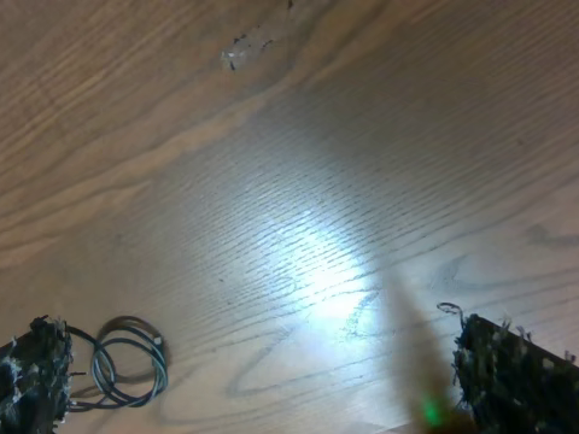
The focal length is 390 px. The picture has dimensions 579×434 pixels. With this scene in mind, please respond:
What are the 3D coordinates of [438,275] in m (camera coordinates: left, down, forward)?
(-0.124, 0.049, 0.340)

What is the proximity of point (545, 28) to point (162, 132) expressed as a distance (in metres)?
0.267

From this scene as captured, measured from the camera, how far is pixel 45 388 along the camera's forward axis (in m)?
0.083

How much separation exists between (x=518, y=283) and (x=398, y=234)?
112mm

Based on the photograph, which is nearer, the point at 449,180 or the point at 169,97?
the point at 169,97

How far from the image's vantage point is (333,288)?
34.6 cm

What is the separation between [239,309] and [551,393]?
307 millimetres

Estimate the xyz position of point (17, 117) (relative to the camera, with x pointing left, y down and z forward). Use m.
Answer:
(0.212, -0.078, 0.284)

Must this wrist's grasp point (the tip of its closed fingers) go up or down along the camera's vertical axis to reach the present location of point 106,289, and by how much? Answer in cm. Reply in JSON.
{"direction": "down", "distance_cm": 3.4}

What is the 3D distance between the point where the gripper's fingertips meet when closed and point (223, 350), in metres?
0.303

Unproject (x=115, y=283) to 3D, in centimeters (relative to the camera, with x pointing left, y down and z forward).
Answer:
(16.0, 6.2, 34.7)

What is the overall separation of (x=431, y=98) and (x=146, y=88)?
0.665 feet

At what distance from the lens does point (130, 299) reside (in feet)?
1.160

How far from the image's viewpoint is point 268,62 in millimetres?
270

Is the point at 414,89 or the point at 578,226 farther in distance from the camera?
the point at 578,226

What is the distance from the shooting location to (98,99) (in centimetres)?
28.0

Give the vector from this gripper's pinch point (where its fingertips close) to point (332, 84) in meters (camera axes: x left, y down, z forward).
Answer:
(-0.038, -0.127, 0.182)

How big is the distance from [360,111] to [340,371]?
0.248 m

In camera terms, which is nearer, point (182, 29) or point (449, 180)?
point (182, 29)

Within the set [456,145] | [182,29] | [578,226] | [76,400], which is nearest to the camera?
[182,29]

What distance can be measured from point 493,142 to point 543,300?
15.2cm

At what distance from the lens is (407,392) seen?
0.396 metres

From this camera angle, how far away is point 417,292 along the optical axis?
1.138 feet

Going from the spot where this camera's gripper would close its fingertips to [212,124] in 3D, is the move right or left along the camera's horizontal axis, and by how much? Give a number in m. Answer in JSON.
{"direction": "left", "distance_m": 0.048}

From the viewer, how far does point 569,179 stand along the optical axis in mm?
305

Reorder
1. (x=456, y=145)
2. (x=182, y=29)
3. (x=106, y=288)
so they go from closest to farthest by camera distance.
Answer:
(x=182, y=29) → (x=456, y=145) → (x=106, y=288)

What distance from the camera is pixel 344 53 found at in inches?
10.56
